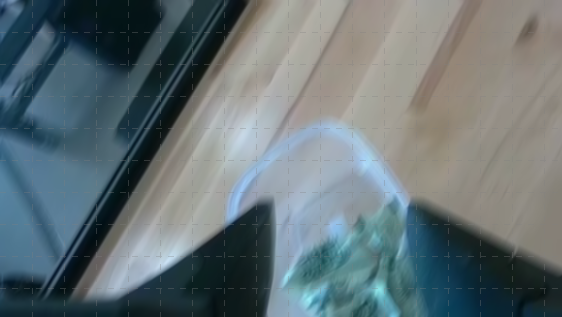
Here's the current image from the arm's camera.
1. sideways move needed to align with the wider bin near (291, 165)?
Left 21 mm
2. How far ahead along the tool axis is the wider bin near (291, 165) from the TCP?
159 mm
